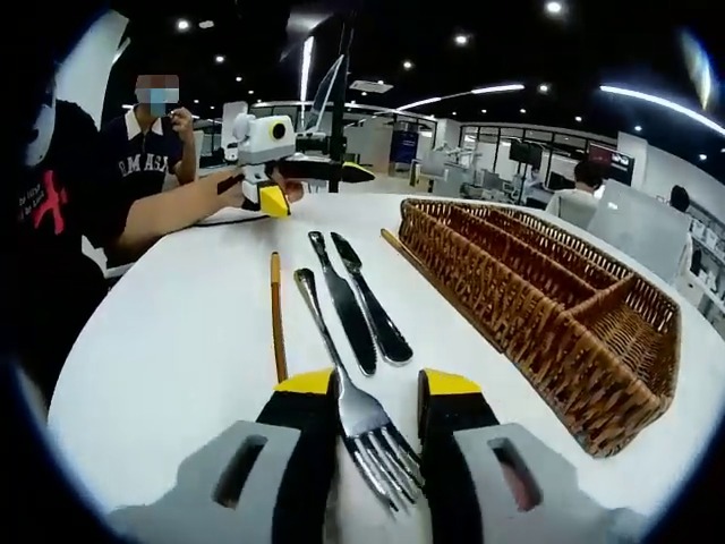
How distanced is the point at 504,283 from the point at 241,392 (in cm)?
17.7

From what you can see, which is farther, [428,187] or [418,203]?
[428,187]

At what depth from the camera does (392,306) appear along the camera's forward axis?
7.79 inches

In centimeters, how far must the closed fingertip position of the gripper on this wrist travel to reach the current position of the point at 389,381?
1.4

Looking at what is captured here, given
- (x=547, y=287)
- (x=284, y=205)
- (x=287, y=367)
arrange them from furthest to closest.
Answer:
(x=284, y=205) → (x=547, y=287) → (x=287, y=367)

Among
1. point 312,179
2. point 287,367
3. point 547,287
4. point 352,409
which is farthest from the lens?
point 312,179

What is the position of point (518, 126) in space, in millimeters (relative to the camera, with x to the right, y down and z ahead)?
(3286, -3163, 4061)

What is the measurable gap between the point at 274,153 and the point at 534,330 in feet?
1.135

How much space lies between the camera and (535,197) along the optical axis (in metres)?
3.390

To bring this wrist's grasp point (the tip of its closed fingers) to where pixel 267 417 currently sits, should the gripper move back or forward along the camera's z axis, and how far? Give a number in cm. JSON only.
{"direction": "back", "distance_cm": 6.2}

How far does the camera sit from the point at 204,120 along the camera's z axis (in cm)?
391.0

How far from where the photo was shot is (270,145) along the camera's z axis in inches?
10.66

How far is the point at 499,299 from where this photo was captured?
151mm

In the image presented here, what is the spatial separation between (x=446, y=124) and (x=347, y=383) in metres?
6.243

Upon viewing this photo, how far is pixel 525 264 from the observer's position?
0.213 metres

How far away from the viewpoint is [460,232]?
0.322 m

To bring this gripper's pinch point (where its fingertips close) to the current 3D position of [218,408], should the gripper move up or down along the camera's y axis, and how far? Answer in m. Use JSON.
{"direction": "down", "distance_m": 0.021}

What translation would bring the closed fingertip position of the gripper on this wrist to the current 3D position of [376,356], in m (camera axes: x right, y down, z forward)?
(-0.010, 0.004, 0.017)

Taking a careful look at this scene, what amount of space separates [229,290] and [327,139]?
61.9 cm

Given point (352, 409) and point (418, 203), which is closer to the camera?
point (352, 409)

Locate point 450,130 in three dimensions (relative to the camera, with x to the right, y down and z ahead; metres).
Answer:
(1.853, -3.283, 5.006)

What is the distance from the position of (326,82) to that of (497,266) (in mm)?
731

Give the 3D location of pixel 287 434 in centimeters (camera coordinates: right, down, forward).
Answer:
(-2.8, 5.4, 5.7)

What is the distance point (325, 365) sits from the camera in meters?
0.133

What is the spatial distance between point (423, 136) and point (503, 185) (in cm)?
228.3

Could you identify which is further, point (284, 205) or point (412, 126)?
point (412, 126)

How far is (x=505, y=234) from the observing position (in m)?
0.237
